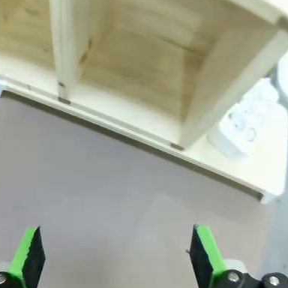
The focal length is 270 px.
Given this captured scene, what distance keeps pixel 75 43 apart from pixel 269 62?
222 millimetres

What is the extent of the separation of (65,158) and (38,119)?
0.288 feet

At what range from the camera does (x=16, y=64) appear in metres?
0.401

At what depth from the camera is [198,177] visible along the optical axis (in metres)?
0.479

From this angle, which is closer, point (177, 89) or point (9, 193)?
point (9, 193)

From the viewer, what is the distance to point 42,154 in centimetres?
42.9

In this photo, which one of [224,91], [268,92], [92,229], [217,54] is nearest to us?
[224,91]

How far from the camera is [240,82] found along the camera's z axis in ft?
0.833

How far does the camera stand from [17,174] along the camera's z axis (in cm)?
40.7

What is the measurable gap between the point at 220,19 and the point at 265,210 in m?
0.357

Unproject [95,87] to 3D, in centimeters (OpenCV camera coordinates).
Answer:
(-7.5, -9.0, 41.7)

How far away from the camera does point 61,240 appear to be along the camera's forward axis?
387 millimetres

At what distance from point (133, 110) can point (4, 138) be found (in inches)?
8.85

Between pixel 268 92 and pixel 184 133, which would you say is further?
pixel 268 92

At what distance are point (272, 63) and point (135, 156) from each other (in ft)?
0.970

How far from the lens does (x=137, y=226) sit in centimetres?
42.3

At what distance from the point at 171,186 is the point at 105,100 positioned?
0.599 ft

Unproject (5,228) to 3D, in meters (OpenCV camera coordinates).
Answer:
(-0.215, 0.132, 0.371)

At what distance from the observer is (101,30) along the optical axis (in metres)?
0.421

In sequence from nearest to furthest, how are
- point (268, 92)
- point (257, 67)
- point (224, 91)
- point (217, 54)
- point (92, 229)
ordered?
point (257, 67), point (224, 91), point (217, 54), point (92, 229), point (268, 92)

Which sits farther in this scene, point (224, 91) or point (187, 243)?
point (187, 243)

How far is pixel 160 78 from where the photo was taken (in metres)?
0.451

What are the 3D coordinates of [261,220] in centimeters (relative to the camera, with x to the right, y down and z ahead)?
(23.2, 14.4, 47.8)
